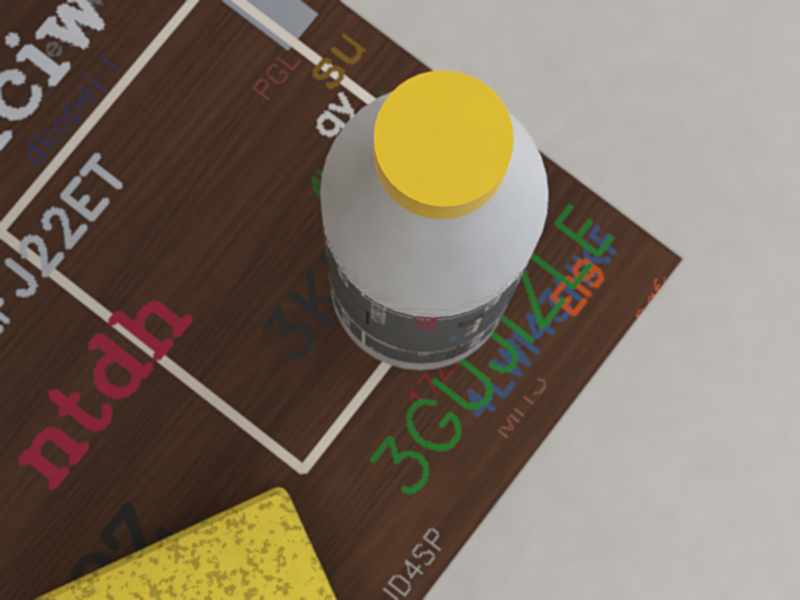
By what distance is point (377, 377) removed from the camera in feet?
1.749

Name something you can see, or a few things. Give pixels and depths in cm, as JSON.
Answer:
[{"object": "bottle", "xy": [430, 219], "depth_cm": 38.7}]

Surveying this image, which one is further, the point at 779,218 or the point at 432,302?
the point at 779,218

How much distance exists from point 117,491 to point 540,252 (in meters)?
0.150

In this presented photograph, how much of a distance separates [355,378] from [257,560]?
6.8cm

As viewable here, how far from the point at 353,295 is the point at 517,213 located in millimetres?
64

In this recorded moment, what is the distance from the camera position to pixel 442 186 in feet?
1.208

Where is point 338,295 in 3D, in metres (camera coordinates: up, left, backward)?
(0.001, 0.017, -0.485)

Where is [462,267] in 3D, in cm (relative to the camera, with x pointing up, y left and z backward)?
(0.8, -1.5, -40.4)

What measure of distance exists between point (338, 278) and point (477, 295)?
2.04 inches

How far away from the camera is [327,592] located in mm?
495

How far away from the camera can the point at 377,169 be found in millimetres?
377

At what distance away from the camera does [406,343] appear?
48.1 centimetres

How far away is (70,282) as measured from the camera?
0.536 m

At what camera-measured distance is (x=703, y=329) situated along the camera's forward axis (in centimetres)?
142.1

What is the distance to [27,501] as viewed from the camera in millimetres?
525

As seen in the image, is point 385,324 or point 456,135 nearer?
point 456,135

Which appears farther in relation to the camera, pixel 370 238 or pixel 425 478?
pixel 425 478
